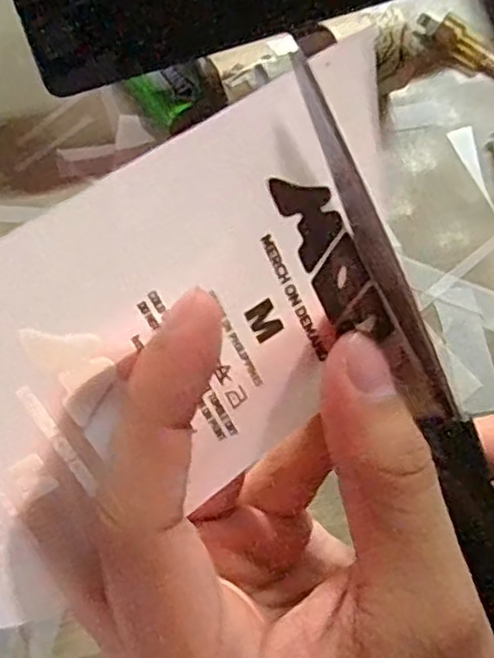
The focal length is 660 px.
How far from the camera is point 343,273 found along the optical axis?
0.14 m

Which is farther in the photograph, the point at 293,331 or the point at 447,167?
the point at 447,167

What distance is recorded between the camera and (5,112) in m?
0.35

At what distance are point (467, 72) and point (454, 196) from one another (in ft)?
0.26

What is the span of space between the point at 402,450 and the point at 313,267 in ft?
0.13

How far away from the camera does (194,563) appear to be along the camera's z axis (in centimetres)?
11.4

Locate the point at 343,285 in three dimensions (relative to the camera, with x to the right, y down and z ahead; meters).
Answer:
(0.020, -0.009, 0.136)

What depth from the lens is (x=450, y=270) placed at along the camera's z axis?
0.34 metres

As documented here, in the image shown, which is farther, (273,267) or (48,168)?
(48,168)

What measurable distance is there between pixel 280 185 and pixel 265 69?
22.1 centimetres

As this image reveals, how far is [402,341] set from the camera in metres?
0.14

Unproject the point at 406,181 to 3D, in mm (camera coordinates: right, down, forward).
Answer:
(85, -79, 356)

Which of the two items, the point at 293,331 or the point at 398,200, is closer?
the point at 293,331

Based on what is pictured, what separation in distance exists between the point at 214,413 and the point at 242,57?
0.795 feet

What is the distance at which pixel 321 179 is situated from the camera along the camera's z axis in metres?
0.13

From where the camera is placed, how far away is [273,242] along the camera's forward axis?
0.419 ft

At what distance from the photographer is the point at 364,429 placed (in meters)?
0.13

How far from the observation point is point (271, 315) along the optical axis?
13.2 cm

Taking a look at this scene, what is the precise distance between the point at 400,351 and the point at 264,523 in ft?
0.17

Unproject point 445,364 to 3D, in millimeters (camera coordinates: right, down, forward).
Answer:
(98, 18, 328)
